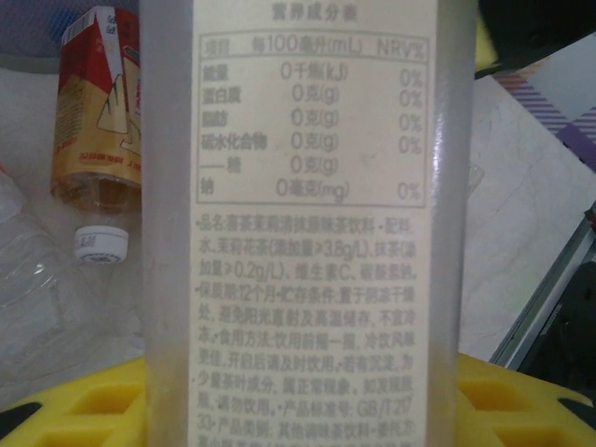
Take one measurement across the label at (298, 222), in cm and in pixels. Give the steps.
Physical span ≈ 3.1 cm
Edge pixels: (194, 221), (429, 225)
Span in pixels = √((429 − 194)² + (225 − 221)²) = 235 px
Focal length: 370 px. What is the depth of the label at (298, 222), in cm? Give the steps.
Depth = focal length × physical span / span in pixels = 370 × 3.1 / 235 = 4.9 cm
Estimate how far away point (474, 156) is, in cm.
41.3
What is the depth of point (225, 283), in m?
0.05
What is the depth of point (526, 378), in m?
0.07
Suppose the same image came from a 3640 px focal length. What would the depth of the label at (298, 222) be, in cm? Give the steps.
Depth = focal length × physical span / span in pixels = 3640 × 3.1 / 235 = 48.0 cm
